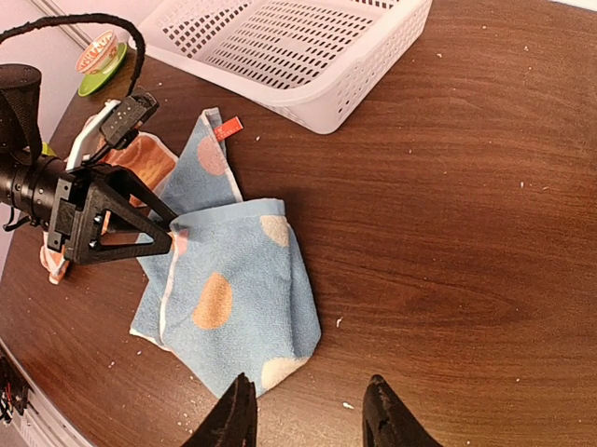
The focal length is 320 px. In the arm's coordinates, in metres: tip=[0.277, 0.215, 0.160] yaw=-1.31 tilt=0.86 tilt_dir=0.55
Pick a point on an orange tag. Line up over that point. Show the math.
Orange tag: at (233, 126)
Going straight down, the gripper lands at: (368, 363)
Gap right in the picture ≈ -0.125 m
Gap up in the picture ≈ 0.244 m
Picture right, in the arm's axes = (cos(yaw), sin(yaw)) = (cos(-1.31), sin(-1.31)) = (0.258, -0.966)
Picture up, in the arm's axes = (-sin(yaw), cos(yaw)) = (0.966, 0.258)
Move = gap right × picture right + gap up × picture up = -0.125 × (0.258, -0.966) + 0.244 × (0.966, 0.258) = (0.203, 0.184) m
Goal = tip + move = (0.277, 0.215) + (0.203, 0.184) = (0.480, 0.399) m
Length of the move = √(0.203² + 0.184²) = 0.274 m
Already lined up (within 0.02 m)? 0.274 ≥ 0.02, so no
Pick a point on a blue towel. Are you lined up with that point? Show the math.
Blue towel: at (227, 303)
Going straight down, the gripper lands at: (368, 363)
Gap right in the picture ≈ -0.102 m
Gap up in the picture ≈ 0.048 m
Picture right, in the arm's axes = (cos(yaw), sin(yaw)) = (cos(-1.31), sin(-1.31)) = (0.258, -0.966)
Picture up, in the arm's axes = (-sin(yaw), cos(yaw)) = (0.966, 0.258)
Move = gap right × picture right + gap up × picture up = -0.102 × (0.258, -0.966) + 0.048 × (0.966, 0.258) = (0.020, 0.111) m
Goal = tip + move = (0.277, 0.215) + (0.020, 0.111) = (0.297, 0.326) m
Length of the move = √(0.020² + 0.111²) = 0.113 m
Lined up (within 0.02 m)? 0.113 ≥ 0.02, so no
